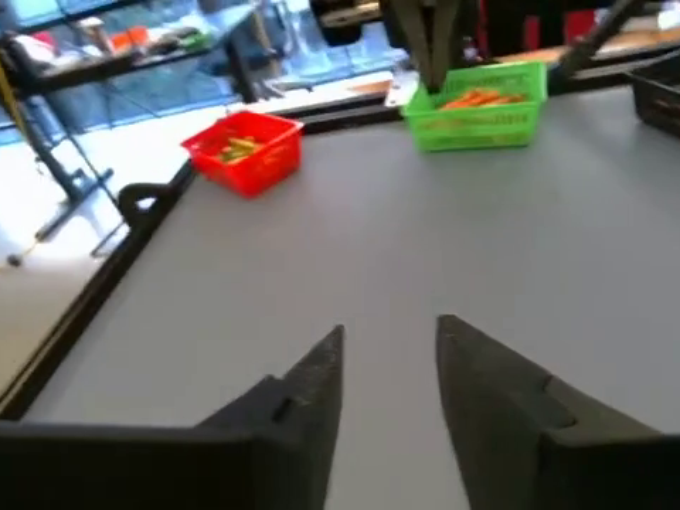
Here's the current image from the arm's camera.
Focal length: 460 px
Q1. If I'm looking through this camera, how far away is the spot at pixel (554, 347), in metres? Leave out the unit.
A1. 0.31

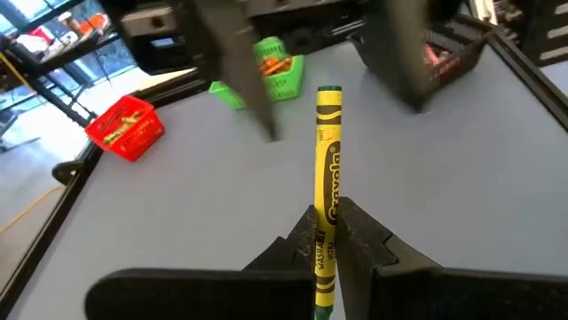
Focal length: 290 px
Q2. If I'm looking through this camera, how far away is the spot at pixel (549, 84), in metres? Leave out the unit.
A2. 0.31

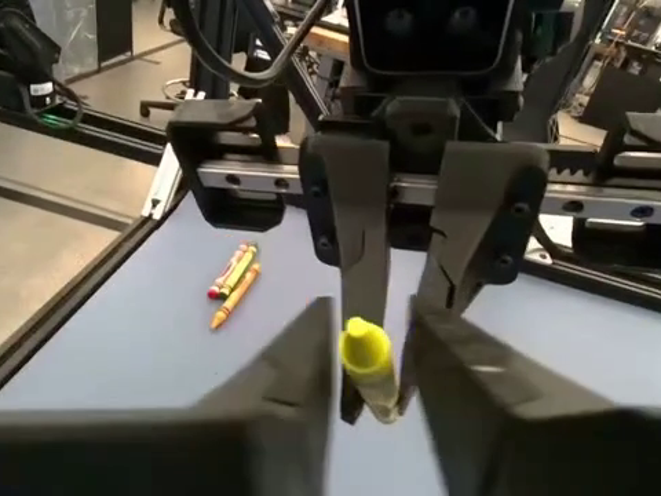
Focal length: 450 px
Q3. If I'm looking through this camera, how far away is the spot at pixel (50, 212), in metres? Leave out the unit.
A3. 1.64

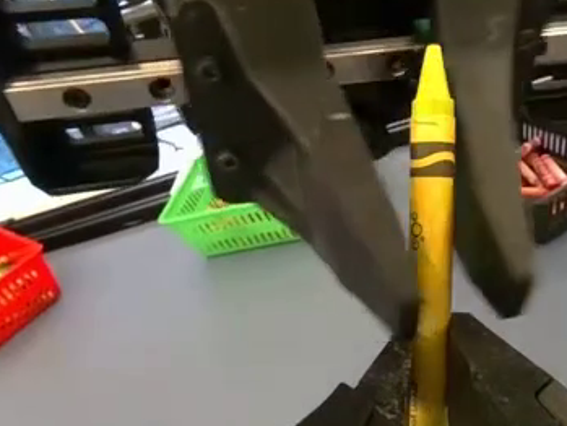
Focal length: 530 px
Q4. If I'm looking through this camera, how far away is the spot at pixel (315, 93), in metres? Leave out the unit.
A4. 0.11

